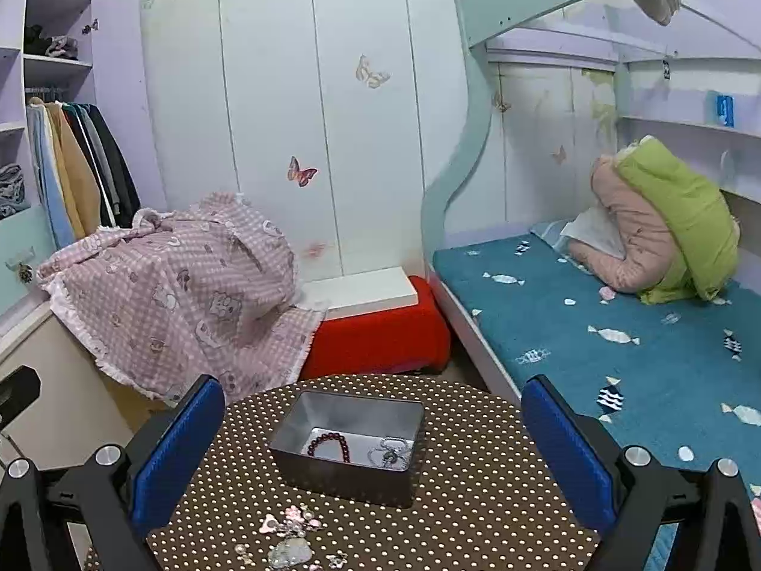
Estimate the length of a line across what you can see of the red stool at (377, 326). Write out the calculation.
Actual size ≈ 48.8 cm
Edges: (317, 330), (444, 322)
Apparent size = √((444 - 317)² + (330 - 322)²) = 127 px
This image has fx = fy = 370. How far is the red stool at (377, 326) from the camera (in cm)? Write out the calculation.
Distance from the camera = focal length × actual size / apparent size = 370 × 48.8 / 127 = 142.2 cm
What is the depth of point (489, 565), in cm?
23.6
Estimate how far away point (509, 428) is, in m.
0.385
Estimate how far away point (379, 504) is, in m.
0.319
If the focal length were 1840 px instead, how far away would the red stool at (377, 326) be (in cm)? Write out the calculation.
Distance from the camera = focal length × actual size / apparent size = 1840 × 48.8 / 127 = 707.0 cm
